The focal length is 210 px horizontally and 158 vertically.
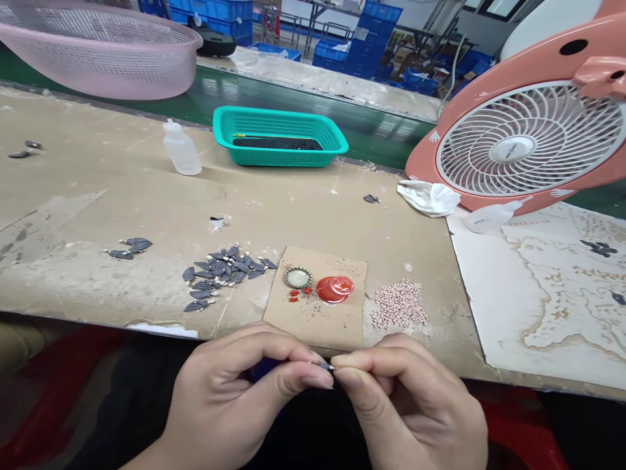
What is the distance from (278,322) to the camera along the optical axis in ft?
0.68

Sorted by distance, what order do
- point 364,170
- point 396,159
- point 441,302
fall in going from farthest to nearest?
point 396,159, point 364,170, point 441,302

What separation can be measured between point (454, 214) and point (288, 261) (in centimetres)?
33.4

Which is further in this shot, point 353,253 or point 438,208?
point 438,208

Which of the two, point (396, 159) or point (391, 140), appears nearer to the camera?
point (396, 159)

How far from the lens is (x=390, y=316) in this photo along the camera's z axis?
0.788ft

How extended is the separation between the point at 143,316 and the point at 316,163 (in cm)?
36.8

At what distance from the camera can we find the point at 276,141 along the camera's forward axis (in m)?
0.38

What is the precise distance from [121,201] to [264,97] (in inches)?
21.20

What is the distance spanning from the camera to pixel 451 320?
258 millimetres

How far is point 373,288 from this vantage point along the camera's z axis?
0.26 m

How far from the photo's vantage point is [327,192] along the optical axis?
0.35 meters

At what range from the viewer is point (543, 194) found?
31.7cm

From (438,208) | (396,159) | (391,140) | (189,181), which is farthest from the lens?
(391,140)

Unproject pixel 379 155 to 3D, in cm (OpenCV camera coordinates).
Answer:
(14.8, -23.4, 46.8)

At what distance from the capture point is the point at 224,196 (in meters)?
0.30

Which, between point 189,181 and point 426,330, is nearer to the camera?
point 426,330

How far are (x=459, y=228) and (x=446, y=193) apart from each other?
83mm

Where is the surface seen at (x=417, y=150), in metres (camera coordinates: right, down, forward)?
(0.189, -0.201, 0.382)

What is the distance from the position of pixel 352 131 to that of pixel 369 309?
0.54 meters

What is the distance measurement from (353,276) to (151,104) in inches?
24.57

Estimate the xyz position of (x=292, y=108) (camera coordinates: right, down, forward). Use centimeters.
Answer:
(-5.5, -44.5, 54.3)

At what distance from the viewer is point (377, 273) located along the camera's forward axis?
27.5 cm
